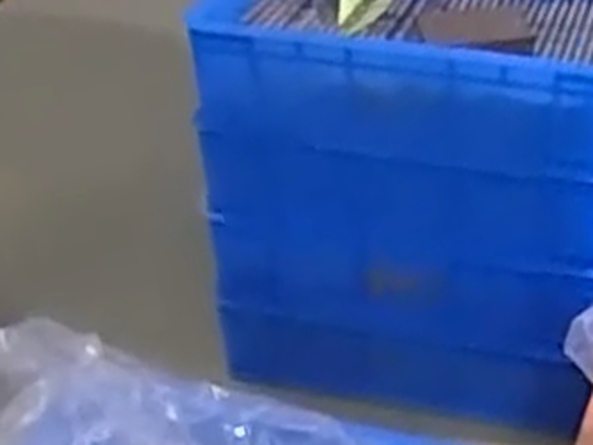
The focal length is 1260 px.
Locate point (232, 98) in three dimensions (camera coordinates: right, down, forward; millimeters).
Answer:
(-58, -115, 1179)

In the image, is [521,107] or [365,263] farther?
[365,263]

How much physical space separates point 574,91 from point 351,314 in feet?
1.13

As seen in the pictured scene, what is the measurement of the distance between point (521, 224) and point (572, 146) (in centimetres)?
9.7

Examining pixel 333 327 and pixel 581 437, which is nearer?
pixel 581 437

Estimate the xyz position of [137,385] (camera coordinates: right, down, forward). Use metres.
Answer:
(-0.105, 0.108, 0.854)

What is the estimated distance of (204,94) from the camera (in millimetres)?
1183

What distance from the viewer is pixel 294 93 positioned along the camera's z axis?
1.15 meters

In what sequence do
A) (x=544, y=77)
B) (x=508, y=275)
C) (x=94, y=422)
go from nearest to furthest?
(x=94, y=422) < (x=544, y=77) < (x=508, y=275)

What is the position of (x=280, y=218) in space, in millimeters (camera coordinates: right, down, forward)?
(-15, -3, 1230)

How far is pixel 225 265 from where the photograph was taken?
129.2 centimetres

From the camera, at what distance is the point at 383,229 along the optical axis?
46.68 inches

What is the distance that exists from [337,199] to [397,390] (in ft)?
0.72

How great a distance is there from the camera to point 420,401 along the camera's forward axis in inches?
50.24

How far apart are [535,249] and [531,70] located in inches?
7.06

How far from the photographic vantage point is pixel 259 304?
1.29 metres

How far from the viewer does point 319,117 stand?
1.15 meters

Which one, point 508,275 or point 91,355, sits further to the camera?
point 508,275

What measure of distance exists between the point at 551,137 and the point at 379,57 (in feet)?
0.54

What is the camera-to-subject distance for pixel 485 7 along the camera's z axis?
121.7 centimetres

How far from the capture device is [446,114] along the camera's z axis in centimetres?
109.4

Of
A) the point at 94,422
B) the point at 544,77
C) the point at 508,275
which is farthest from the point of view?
the point at 508,275

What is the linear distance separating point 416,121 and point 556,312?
8.84 inches
